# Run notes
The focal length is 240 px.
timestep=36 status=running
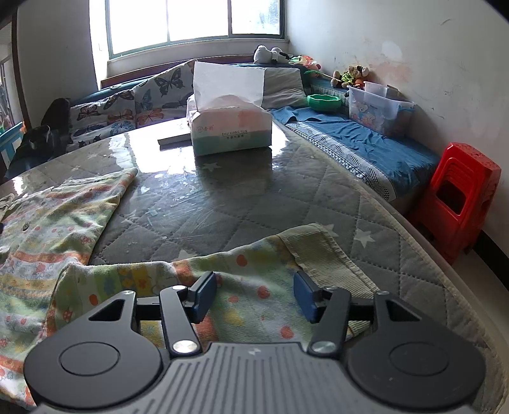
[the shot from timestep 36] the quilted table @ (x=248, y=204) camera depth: 252 millimetres
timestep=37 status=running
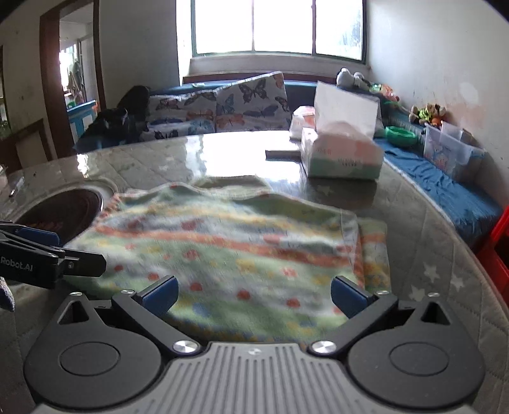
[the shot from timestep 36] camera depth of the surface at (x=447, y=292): 153 millimetres
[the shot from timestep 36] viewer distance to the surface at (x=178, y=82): 1529 millimetres
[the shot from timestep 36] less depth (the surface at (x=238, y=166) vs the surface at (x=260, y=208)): The surface at (x=260, y=208)
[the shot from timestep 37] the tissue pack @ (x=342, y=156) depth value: 333 millimetres
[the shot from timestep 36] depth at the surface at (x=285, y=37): 2219 millimetres
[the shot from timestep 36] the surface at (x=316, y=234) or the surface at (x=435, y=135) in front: The surface at (x=316, y=234)
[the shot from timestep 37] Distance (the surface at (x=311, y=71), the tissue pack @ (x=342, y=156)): 2504 millimetres
